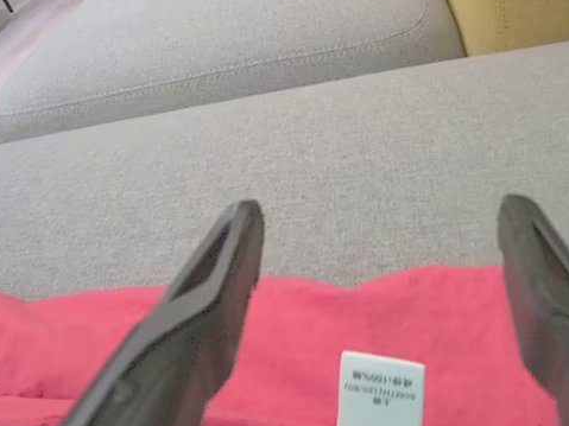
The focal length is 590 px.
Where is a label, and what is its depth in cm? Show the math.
Pixel: (378, 402)
Opposite edges: (339, 398), (423, 405)
Span in the image = √((423 - 339)² + (405 - 398)²) = 84 px
Real span ≈ 2.6 cm
Depth = focal length · real span / span in the image = 590 · 2.6 / 84 = 18.3 cm
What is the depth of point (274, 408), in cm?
21.2
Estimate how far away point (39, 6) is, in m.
2.366
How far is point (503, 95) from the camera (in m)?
0.386
